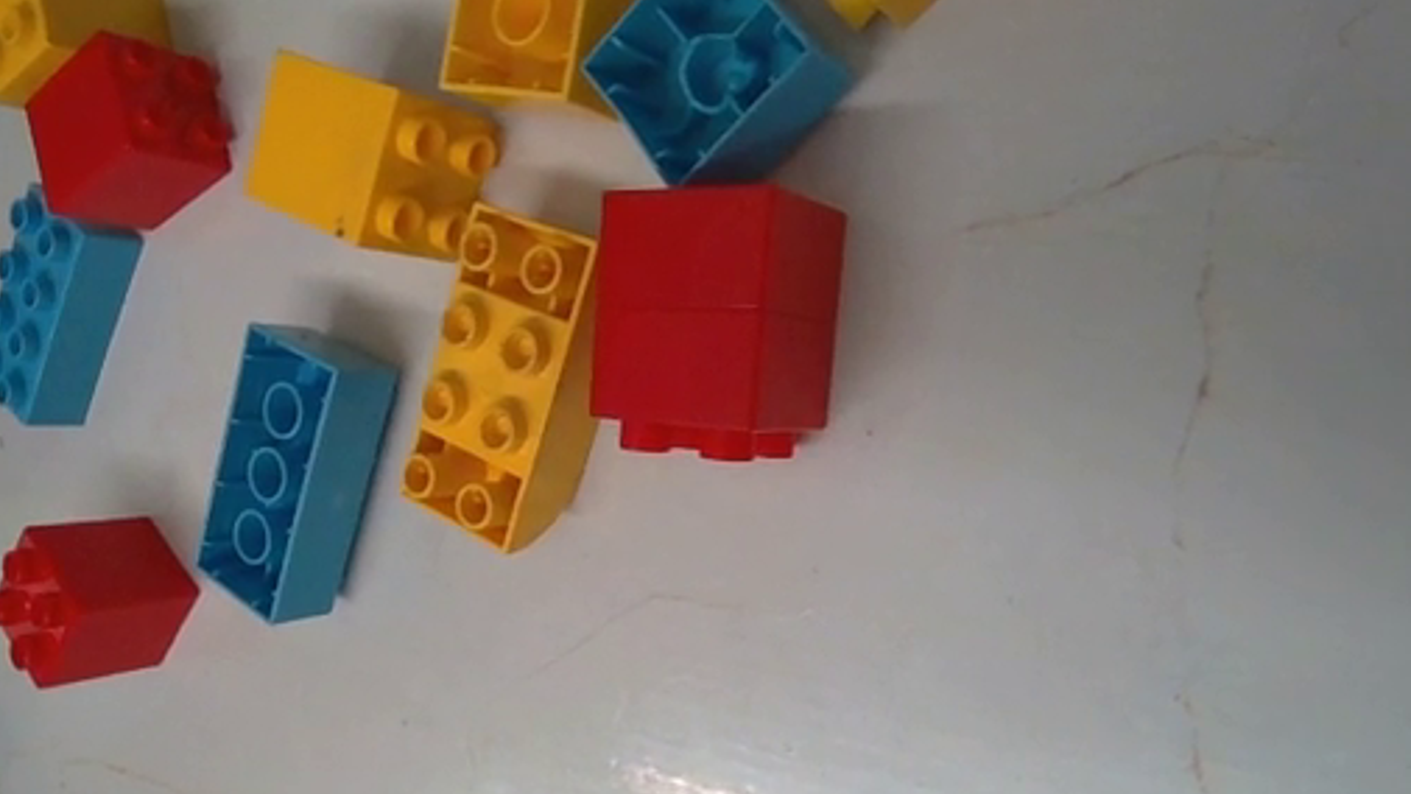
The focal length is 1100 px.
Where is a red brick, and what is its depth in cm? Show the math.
Pixel: (716, 317)
Opposite edges: (713, 457), (723, 186)
Apparent span = √((723 − 713)² + (457 − 186)²) = 271 px
Actual span ≈ 4.3 cm
Depth = focal length × actual span / apparent span = 1100 × 4.3 / 271 = 17.5 cm
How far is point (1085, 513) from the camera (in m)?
0.174
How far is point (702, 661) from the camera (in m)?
0.217
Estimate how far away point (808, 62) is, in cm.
17.4
